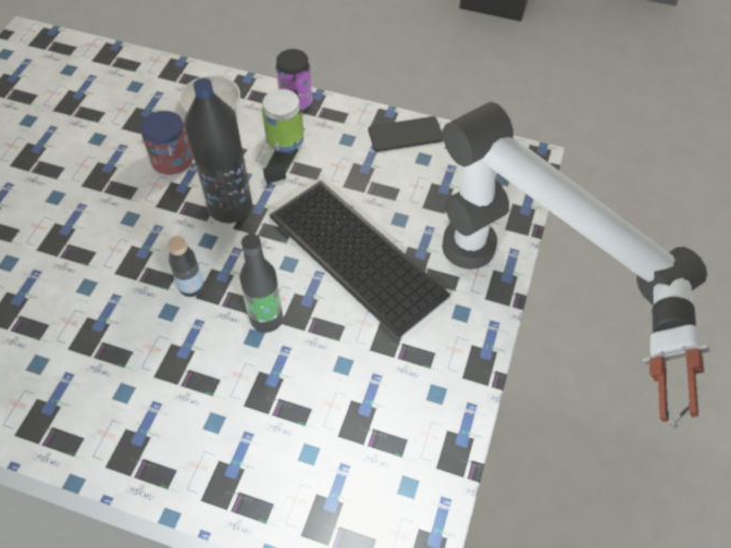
The surface at <246, 83> is it farther from camera than the keyboard located at <360, 259>? (yes/no)
yes

Estimate how far the keyboard located at <360, 259> lies from the surface at <257, 382> in the physical scene. Give it in cm. Just the number.
29

How much is the distance from the surface at <246, 83> to the bottle located at <218, 154> in cm? Just the number.
43

